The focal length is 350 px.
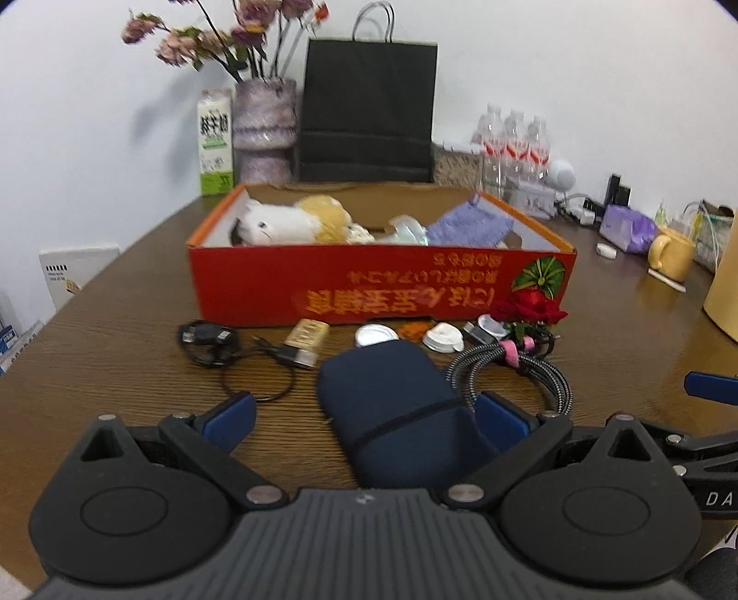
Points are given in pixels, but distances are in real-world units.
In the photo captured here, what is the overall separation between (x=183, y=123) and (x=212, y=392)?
29.56 inches

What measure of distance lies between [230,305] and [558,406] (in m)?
0.25

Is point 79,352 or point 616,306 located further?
point 616,306

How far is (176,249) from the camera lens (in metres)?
0.41

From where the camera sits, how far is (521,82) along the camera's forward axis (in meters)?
0.62

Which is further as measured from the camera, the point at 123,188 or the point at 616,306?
the point at 123,188

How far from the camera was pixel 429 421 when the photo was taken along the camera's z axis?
0.16 m

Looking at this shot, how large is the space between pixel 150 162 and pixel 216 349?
764 mm

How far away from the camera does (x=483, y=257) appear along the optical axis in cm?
25.7

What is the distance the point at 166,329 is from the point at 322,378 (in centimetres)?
15.9

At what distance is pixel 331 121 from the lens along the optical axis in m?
0.59

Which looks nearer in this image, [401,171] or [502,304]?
[502,304]

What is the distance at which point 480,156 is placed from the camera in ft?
2.06

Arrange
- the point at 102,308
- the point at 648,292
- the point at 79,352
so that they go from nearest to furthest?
the point at 79,352
the point at 102,308
the point at 648,292

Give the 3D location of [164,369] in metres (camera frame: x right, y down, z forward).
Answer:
(-0.147, 0.044, 0.219)

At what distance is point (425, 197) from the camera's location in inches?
17.92

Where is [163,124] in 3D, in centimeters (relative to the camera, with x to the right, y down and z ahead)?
(-49.7, -45.2, 65.0)

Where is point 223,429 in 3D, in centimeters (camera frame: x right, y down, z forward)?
(-5.2, 4.4, 11.3)

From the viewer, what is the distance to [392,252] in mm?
244

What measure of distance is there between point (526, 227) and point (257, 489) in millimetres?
372

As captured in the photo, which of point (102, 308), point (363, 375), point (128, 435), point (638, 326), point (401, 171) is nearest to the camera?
point (128, 435)

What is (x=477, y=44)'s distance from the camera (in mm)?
580

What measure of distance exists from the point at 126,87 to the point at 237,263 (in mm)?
822
